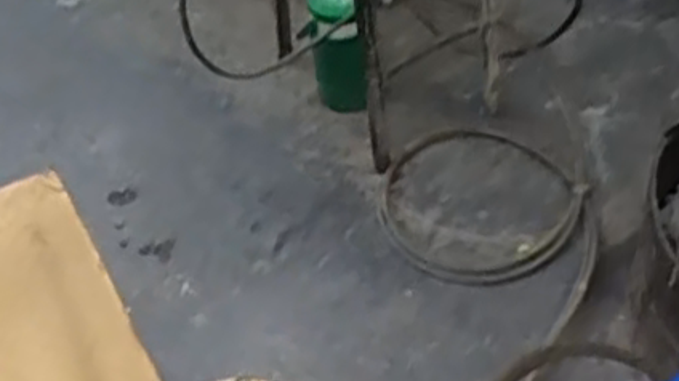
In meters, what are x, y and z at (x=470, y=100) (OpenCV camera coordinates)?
(0.236, -0.164, 1.864)

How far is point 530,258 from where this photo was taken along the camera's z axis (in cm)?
167.8

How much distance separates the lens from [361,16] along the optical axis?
156.7 centimetres

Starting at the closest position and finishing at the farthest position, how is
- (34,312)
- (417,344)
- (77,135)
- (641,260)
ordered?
(34,312)
(641,260)
(417,344)
(77,135)

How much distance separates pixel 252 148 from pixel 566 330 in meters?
0.620

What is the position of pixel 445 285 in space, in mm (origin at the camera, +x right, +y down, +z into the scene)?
(170, 152, 1655)

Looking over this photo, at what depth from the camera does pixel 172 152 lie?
6.201 ft

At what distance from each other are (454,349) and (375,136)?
1.307ft

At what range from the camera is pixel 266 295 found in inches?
65.80

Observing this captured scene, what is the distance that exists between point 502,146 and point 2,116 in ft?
3.280

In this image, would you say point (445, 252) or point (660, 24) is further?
point (660, 24)

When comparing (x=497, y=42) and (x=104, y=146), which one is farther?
(x=104, y=146)

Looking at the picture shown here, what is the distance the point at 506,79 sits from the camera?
1813 mm

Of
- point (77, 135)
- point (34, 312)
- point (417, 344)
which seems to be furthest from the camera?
point (77, 135)

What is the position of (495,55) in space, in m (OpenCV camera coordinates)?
(0.264, -0.228, 1.737)

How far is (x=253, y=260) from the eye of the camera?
5.495ft

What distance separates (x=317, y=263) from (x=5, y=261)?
2.117ft

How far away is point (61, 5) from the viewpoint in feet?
6.823

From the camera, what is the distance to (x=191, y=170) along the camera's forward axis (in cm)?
190.8

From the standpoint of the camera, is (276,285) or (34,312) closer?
(34,312)

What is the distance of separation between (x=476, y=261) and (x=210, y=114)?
532 mm

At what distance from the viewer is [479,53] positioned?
5.699 ft

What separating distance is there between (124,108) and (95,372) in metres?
0.736
